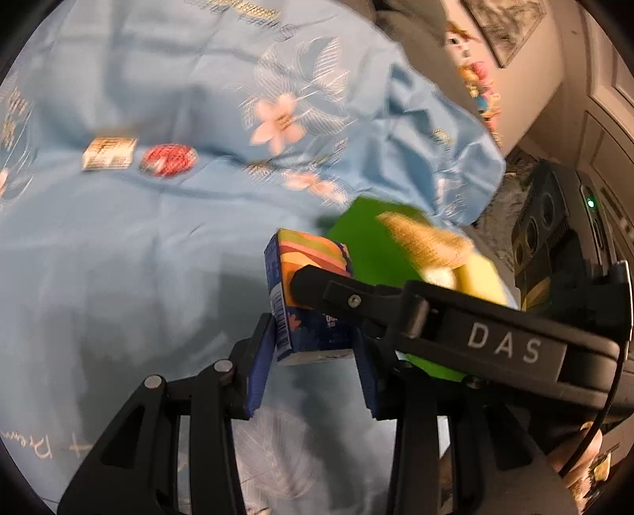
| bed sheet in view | yes |
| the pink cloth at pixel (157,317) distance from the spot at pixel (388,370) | pink cloth not found |
